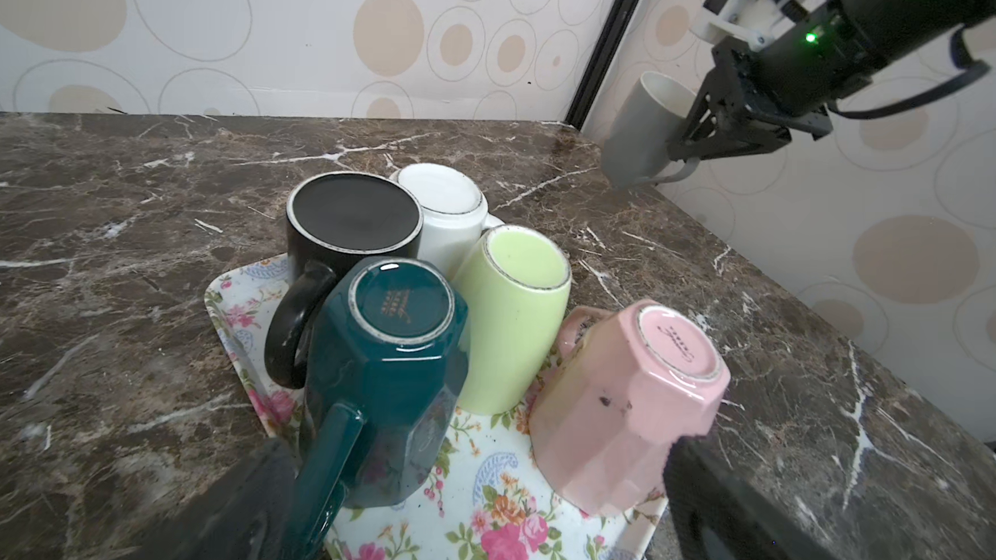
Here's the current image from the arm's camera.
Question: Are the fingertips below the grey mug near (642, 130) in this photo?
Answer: yes

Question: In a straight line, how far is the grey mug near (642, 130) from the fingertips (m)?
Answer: 0.384

